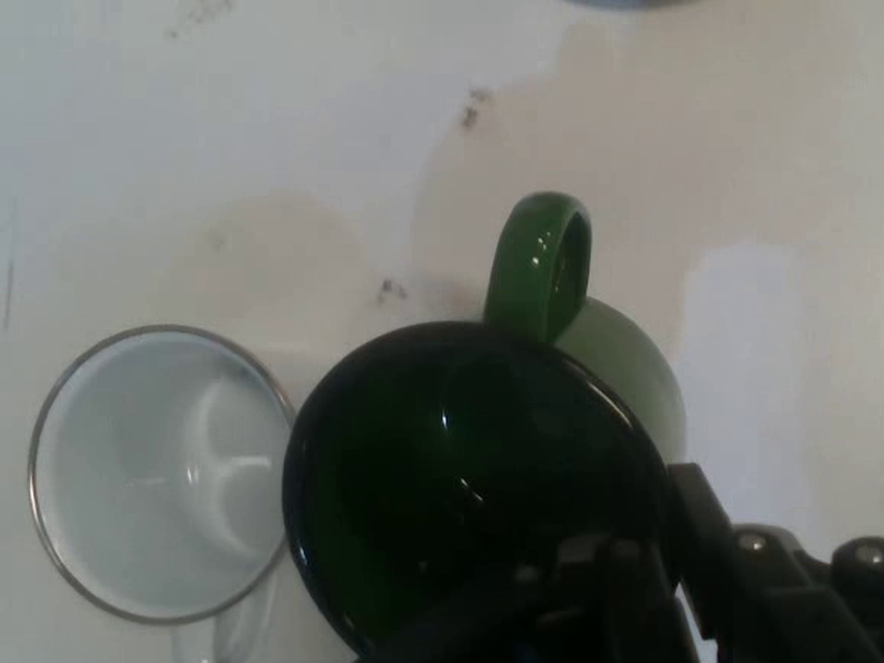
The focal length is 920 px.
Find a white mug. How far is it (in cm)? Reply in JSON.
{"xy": [161, 475], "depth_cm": 33.9}
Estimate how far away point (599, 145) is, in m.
0.322
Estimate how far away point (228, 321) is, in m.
0.347
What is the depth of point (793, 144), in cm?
31.0
